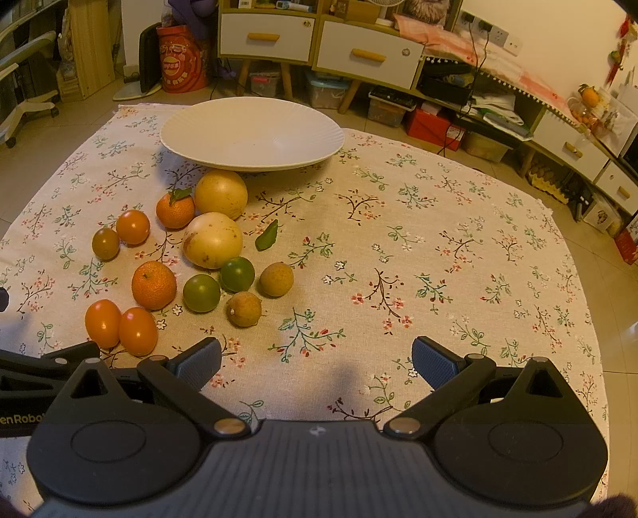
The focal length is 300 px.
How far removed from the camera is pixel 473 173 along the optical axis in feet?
1.314

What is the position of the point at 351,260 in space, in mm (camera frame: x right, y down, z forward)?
(31, -9, 262)

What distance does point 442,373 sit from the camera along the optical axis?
0.329 feet

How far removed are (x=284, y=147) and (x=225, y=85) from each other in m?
1.114

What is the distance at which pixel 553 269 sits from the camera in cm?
31.1

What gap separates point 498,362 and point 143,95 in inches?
61.53

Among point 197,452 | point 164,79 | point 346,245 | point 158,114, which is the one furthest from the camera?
point 164,79

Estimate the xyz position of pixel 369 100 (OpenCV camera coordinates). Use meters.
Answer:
(0.218, -0.705, 1.068)

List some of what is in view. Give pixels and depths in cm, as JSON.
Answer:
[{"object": "table stand white drawers", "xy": [369, 54], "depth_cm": 83.4}, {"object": "white ribbed plate", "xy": [252, 134], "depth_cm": 35.1}, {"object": "loose green leaf", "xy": [267, 236], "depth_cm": 26.7}, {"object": "red tin", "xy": [182, 60], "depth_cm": 94.8}]

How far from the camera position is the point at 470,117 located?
3.032ft

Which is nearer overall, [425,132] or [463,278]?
[463,278]

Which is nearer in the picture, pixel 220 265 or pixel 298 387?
pixel 298 387

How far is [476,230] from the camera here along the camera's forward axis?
31.7 cm

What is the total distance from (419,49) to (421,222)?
0.891m

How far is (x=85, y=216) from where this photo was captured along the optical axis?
25.1 centimetres

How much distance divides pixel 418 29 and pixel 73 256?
1165 mm

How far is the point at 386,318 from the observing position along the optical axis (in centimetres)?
23.4

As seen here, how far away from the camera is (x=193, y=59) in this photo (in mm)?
974
